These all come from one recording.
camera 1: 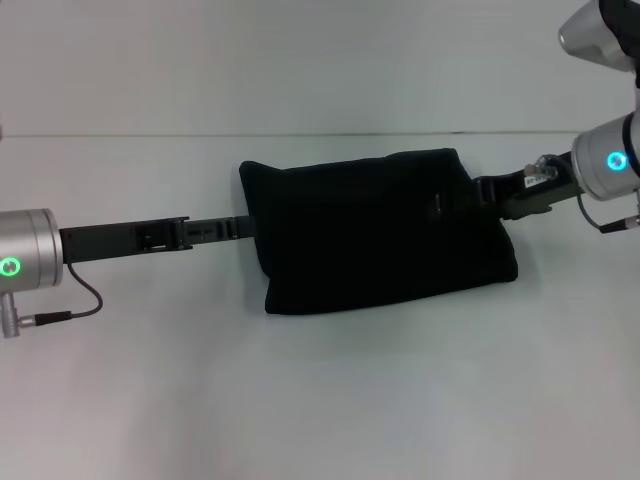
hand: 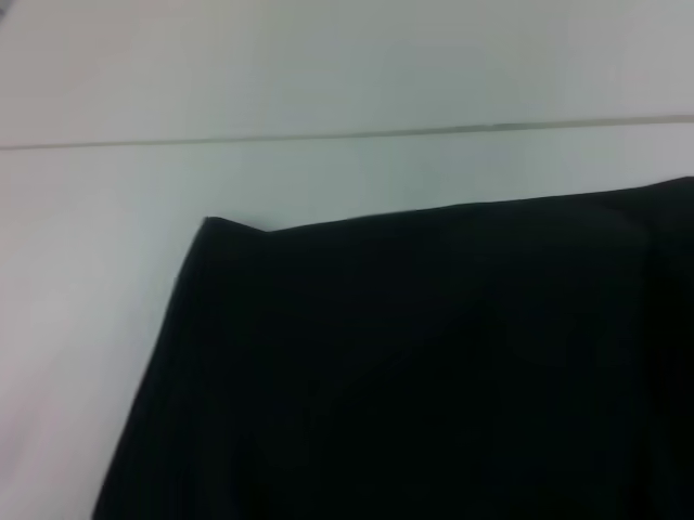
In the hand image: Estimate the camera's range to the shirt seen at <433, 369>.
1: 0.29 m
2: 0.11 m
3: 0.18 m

1

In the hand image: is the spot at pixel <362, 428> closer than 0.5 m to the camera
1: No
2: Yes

2

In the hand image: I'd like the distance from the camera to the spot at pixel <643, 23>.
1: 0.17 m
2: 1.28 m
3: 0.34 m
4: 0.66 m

3

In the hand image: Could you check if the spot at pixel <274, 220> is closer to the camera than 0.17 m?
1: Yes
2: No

2

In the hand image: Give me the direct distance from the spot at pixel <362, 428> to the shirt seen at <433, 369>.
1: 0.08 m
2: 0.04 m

2

